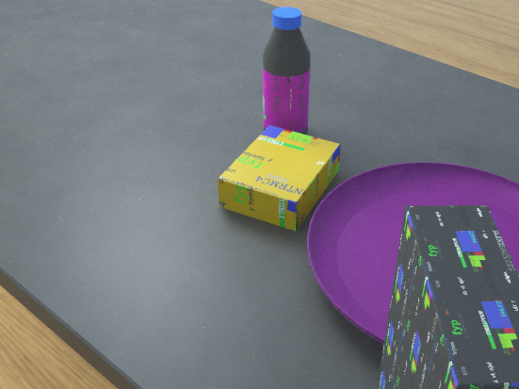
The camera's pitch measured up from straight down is 52 deg.
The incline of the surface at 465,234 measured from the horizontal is 0 deg.
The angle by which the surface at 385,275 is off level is 0 deg.
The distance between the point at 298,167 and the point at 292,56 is 12.0 centimeters.
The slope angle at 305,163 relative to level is 0 deg.
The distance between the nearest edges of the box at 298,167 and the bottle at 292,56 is 1.4 centimeters.
